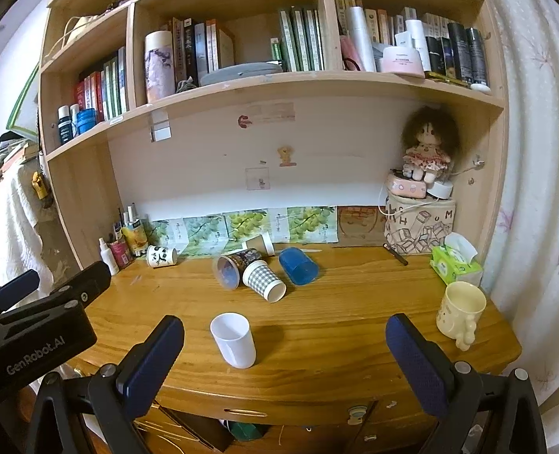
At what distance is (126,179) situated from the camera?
0.766m

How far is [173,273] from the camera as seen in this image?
669 millimetres

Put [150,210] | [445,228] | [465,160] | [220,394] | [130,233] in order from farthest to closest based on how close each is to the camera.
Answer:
[150,210] > [130,233] > [445,228] > [465,160] > [220,394]

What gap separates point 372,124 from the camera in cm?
62.9

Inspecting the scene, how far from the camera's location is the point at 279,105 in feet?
2.086

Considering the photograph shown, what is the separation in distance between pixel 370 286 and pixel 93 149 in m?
0.962

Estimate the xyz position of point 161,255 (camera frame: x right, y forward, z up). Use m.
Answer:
(-0.363, 0.680, -0.082)

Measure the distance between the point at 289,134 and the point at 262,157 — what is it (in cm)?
10.4

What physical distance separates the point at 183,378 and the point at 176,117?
2.284ft

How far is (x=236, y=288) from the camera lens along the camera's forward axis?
581mm

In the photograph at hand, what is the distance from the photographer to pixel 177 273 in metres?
0.666

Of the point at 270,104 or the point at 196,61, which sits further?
the point at 270,104

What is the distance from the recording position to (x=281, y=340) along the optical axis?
16.54 inches

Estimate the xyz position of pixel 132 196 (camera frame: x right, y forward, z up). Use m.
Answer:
(-0.550, 0.791, 0.124)

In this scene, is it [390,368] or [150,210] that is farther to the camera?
[150,210]

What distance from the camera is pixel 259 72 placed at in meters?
0.384

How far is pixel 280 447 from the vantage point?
690 millimetres

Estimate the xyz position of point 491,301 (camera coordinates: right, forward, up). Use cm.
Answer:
(52.1, 40.4, -16.9)

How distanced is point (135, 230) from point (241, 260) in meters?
0.460

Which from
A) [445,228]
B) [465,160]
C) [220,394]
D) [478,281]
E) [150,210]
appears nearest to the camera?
[220,394]

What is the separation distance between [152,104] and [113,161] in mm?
524

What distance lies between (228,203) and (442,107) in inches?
29.16

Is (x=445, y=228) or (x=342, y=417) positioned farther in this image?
(x=445, y=228)
